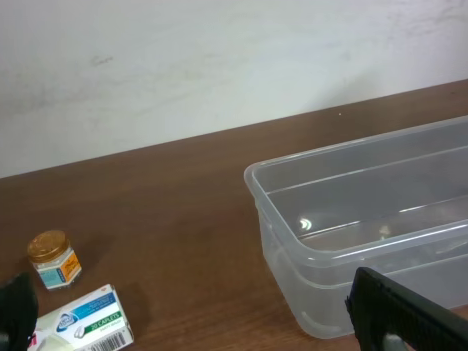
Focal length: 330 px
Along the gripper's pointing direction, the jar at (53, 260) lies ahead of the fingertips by 17.3 centimeters.
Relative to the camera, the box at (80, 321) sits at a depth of 25.9 centimeters.
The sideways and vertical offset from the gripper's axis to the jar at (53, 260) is 13.9 centimeters to the left and 14.3 centimeters down.
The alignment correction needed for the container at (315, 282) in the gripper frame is 7.8 centimeters to the right and 8.5 centimeters down.
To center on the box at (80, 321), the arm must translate left.
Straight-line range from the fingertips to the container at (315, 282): 14.5 centimeters.
